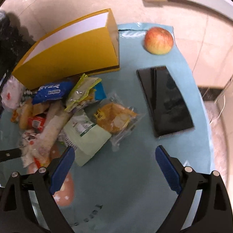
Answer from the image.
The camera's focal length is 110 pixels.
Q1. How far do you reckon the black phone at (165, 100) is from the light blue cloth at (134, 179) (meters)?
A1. Straight line: 0.145 m.

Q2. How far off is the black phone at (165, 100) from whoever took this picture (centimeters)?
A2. I'd say 18.6 cm.

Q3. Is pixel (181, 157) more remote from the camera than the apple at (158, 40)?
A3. No.

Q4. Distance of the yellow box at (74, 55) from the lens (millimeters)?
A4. Looks like 196 mm.

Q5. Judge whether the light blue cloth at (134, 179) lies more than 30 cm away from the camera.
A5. No.

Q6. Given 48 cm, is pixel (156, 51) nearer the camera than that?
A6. Yes.

